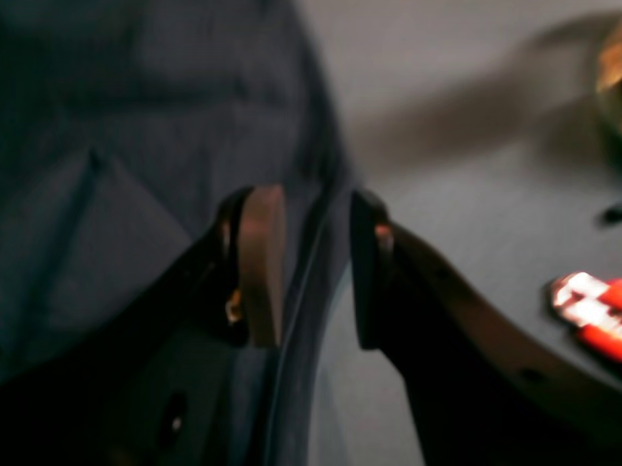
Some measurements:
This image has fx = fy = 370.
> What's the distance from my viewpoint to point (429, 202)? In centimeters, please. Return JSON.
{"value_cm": 19.4}
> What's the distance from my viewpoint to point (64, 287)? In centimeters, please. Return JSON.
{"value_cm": 20.8}
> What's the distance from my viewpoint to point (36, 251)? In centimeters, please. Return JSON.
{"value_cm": 21.1}
